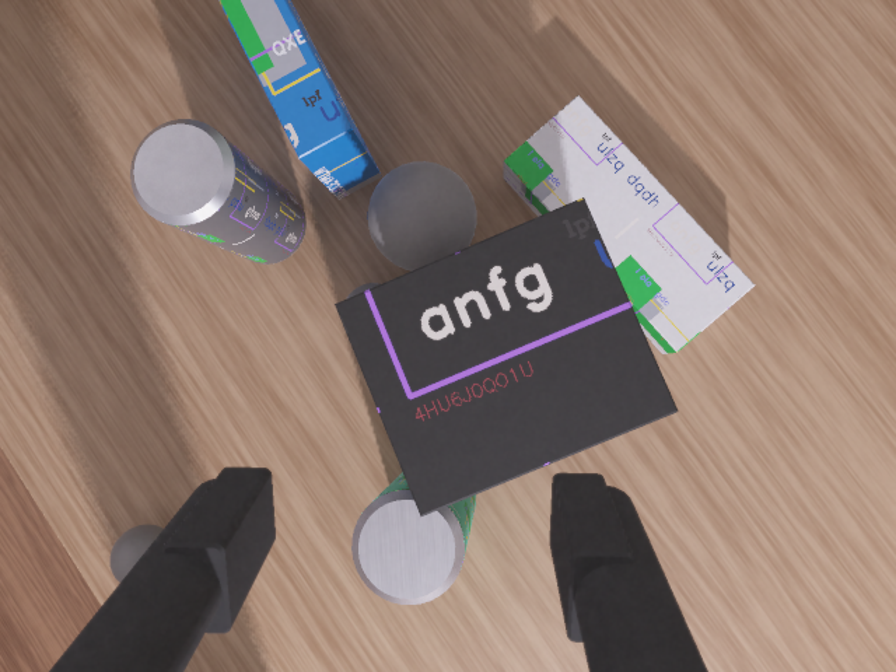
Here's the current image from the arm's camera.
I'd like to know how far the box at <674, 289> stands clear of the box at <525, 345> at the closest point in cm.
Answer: 2.4 cm
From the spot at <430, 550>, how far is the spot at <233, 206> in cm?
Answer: 19.4 cm
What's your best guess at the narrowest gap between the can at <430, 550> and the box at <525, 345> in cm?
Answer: 1.1 cm
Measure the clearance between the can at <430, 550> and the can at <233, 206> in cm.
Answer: 15.8 cm
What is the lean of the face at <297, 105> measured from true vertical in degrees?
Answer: 90 deg
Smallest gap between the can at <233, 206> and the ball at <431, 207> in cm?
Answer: 4.8 cm
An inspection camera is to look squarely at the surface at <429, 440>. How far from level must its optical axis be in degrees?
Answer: 90 deg
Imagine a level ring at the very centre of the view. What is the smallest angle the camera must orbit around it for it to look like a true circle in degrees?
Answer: 5 deg
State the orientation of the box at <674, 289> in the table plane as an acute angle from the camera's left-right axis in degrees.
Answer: 49 deg
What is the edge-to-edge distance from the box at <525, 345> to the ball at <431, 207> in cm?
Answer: 3.0 cm
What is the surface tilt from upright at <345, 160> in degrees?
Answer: 0 deg
